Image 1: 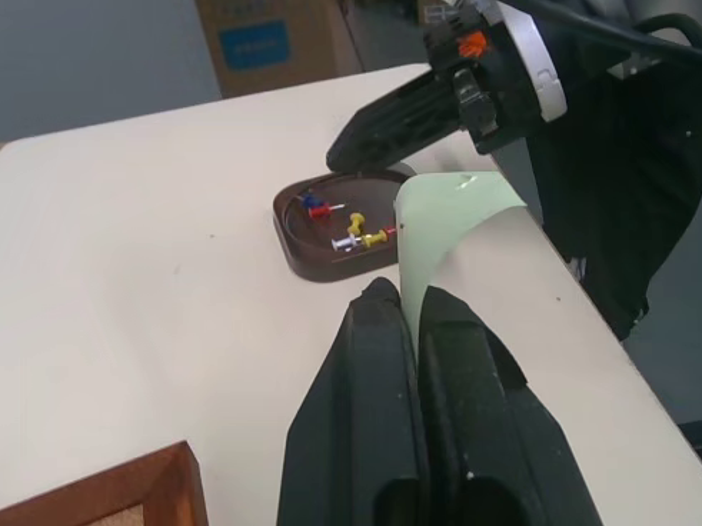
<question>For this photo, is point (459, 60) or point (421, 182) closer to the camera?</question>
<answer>point (421, 182)</answer>
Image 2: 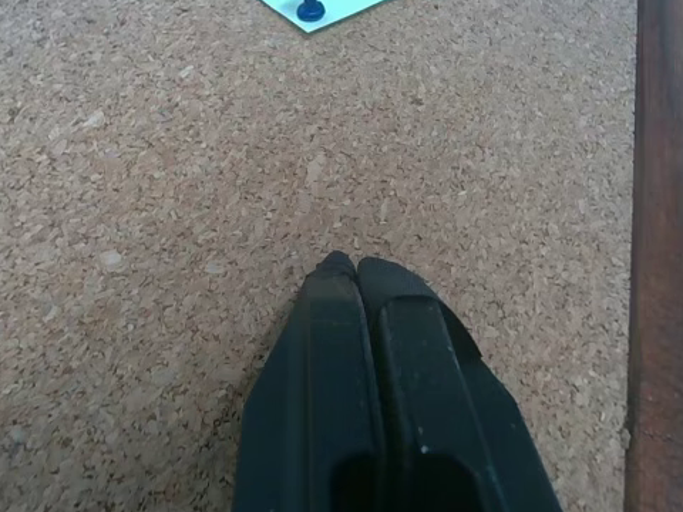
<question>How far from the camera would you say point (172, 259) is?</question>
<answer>0.103 m</answer>
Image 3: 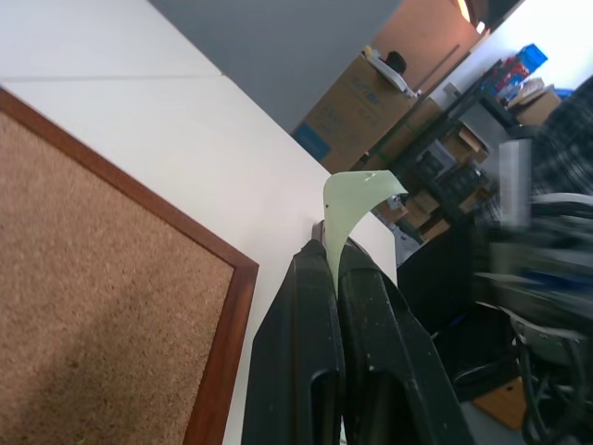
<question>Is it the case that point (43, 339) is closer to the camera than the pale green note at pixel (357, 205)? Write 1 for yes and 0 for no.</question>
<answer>0</answer>
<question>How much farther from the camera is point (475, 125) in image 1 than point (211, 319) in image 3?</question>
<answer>0.034 m</answer>
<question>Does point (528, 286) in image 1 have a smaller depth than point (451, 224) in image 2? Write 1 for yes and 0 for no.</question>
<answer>0</answer>
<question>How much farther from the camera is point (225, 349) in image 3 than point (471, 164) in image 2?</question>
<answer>0.070 m</answer>
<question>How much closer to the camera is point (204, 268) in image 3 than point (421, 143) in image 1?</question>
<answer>0.058 m</answer>
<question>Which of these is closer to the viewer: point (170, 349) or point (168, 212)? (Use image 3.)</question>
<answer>point (170, 349)</answer>
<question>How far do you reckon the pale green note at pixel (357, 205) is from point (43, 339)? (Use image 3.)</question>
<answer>0.135 m</answer>
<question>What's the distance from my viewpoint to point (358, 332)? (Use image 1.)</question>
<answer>0.075 m</answer>
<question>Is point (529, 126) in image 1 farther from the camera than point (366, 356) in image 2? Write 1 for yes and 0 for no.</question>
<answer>1</answer>
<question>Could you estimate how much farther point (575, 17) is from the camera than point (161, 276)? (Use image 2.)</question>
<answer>0.071 m</answer>
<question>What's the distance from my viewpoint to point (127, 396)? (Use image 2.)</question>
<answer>0.089 m</answer>
